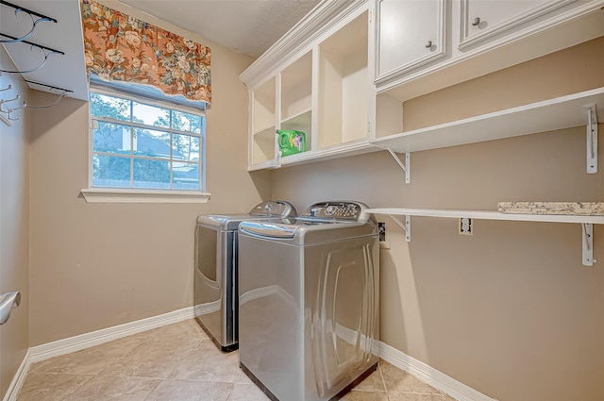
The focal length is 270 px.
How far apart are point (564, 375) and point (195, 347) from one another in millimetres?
2099

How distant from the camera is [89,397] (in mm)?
1447

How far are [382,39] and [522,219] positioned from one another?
1110 mm

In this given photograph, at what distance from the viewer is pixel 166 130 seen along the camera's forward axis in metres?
2.37

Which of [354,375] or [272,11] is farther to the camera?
[272,11]

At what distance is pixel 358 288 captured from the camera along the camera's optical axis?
1564mm

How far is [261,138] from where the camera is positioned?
275cm

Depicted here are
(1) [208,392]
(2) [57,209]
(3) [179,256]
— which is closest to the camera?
(1) [208,392]

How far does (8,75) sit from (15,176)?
0.53m

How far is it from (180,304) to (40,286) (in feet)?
3.18

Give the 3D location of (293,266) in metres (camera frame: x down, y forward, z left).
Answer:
(0.32, 1.28, 0.04)

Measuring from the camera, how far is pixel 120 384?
156 centimetres

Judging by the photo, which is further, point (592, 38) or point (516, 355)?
point (516, 355)

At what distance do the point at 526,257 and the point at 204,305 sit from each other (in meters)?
2.15

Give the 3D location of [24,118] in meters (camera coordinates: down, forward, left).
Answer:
(-0.51, 1.63, 1.71)

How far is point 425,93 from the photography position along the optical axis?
5.18 feet

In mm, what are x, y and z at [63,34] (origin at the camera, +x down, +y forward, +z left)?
(-666, 1064, 955)

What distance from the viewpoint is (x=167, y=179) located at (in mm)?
2381

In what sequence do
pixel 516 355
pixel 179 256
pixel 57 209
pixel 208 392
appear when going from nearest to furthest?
1. pixel 516 355
2. pixel 208 392
3. pixel 57 209
4. pixel 179 256

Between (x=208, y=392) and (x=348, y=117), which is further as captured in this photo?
(x=348, y=117)

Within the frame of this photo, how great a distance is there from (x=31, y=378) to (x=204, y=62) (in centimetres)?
259

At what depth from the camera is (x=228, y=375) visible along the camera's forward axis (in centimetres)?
165

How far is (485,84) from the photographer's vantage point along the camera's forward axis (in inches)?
53.2
